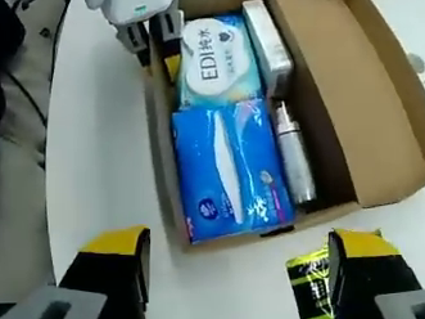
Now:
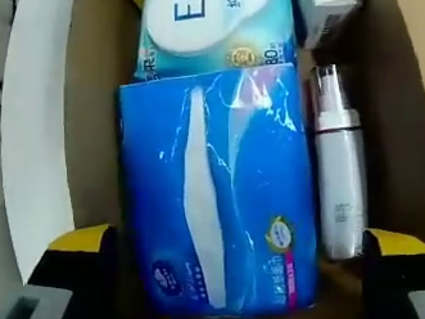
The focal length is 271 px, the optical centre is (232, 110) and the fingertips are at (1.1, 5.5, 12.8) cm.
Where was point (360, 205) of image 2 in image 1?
[306, 169]
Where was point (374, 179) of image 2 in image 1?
[312, 155]
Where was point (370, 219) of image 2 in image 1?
[314, 177]
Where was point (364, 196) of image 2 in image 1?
[307, 165]
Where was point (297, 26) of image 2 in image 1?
[261, 83]
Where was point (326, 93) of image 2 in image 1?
[280, 115]
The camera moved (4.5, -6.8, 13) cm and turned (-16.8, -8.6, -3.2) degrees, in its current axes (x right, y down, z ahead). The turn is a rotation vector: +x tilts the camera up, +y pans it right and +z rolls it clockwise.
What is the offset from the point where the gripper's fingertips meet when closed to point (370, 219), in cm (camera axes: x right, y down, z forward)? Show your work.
In image 1: (314, 177)
Lens distortion: too large to triangulate
Estimated depth: about 13.6 cm
Right of the camera: about 8.1 cm
Down from the camera: about 6.4 cm
Offset = (right, down, depth) - fingertips = (8.1, 6.4, 13.6) - (1.1, 5.5, 12.8) = (7.0, 0.9, 0.8) cm
Is that point where the fingertips would close? no
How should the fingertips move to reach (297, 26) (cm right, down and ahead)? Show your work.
In image 1: (261, 83)
Lens distortion: too large to triangulate
Estimated depth: about 17.3 cm
Right of the camera: about 4.3 cm
Down from the camera: about -5.7 cm
Offset = (right, down, depth) - fingertips = (4.3, -5.7, 17.3) - (1.1, 5.5, 12.8) = (3.2, -11.2, 4.5) cm
Is that point where the fingertips would close? no
